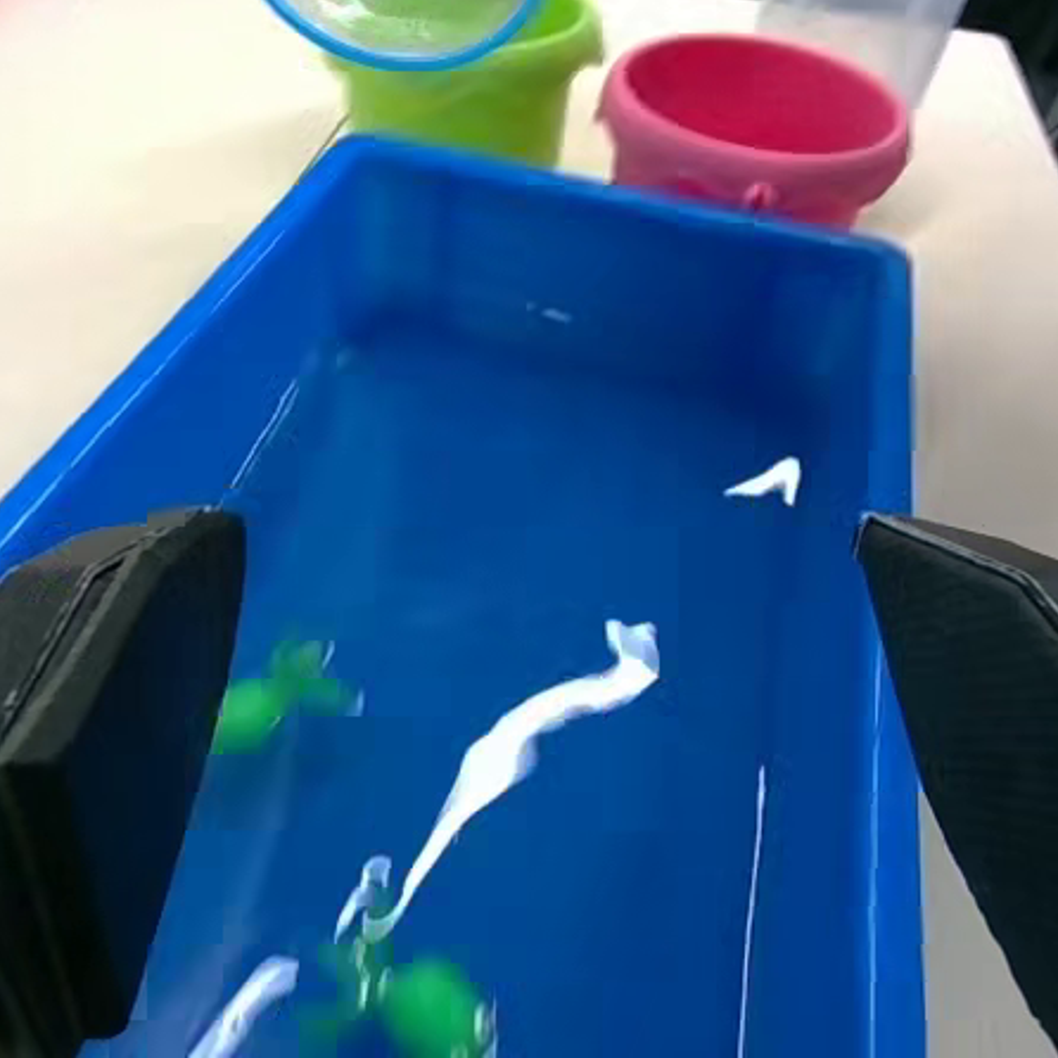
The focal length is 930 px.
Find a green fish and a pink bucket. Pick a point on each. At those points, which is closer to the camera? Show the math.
Green fish: pixel (297, 679), depth ≈ 21.8 cm
Pink bucket: pixel (677, 98), depth ≈ 35.5 cm
Depths: 21.8 < 35.5
Closer: green fish
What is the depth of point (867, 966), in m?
0.132
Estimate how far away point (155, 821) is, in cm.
7.2
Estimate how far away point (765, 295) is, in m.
0.287
